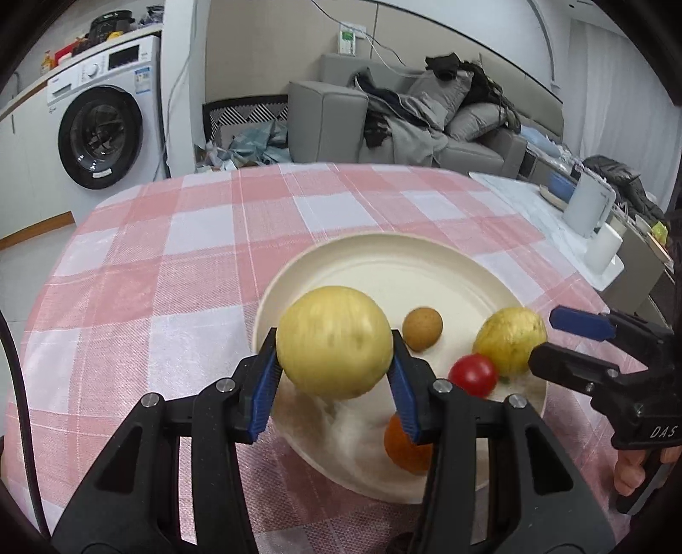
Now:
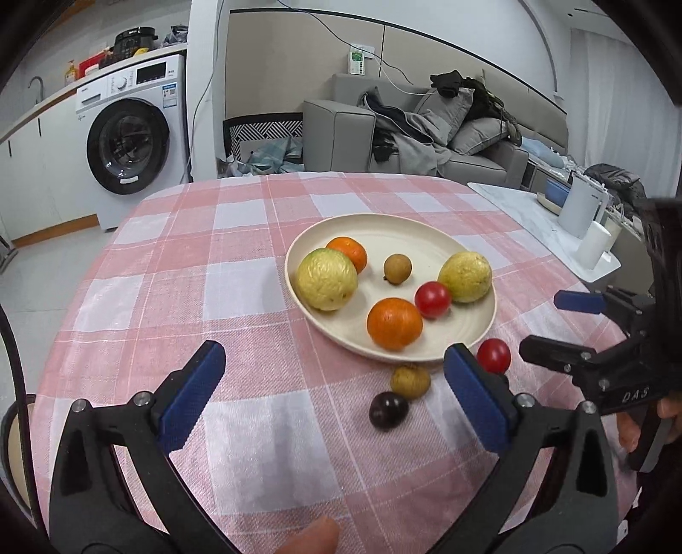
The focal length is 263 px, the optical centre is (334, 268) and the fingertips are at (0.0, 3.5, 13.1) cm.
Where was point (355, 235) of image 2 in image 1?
[358, 266]
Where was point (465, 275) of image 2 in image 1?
[521, 346]
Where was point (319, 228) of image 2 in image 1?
[309, 258]
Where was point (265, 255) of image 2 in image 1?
[229, 302]
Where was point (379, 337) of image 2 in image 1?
[402, 462]
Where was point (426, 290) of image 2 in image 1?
[467, 369]
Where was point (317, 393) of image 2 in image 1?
[315, 529]
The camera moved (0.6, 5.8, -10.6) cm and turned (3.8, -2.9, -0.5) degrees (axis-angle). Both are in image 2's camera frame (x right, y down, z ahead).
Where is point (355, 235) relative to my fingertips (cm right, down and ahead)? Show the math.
Match in image 1: (358, 266)
Lens distortion: small
With the camera's turn undone = (358, 266) rotated by (-3.8, 2.9, 0.5) degrees = (371, 284)
Parallax in y = 284 − 235 = 49 px
Pixels from centre = 284 − 268 = 16 px
Depth = (focal length × move down − pixels from centre × move ahead) / parallax = (263 × 5.8 − 16 × (-10.6)) / 49 = (1525.4 − (-169.6)) / 49 = 1695 / 49 = 34.6 cm
Right of the camera = (x − centre x) × depth / focal length = (355 − 334) × 34.6 / 263 = 2.8 cm
Down from the camera = (y − centre y) × depth / focal length = (235 − 268) × 34.6 / 263 = -4.3 cm
Offset = (right, down, depth) − fingertips = (2.8, -4.3, 34.6) − (0.0, 3.5, 13.1) = (2.8, -7.8, 21.5) cm
Between the fingers? no
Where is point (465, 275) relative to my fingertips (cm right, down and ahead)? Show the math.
Match in image 1: (521, 346)
Lens distortion: too large to triangulate
Estimated depth ≈ 24.4 cm
Right of the camera ≈ 13.3 cm
Down from the camera ≈ 0.7 cm
Offset = (right, down, depth) − fingertips = (13.3, 0.7, 24.4) − (0.0, 3.5, 13.1) = (13.3, -2.8, 11.3) cm
Between the fingers? no
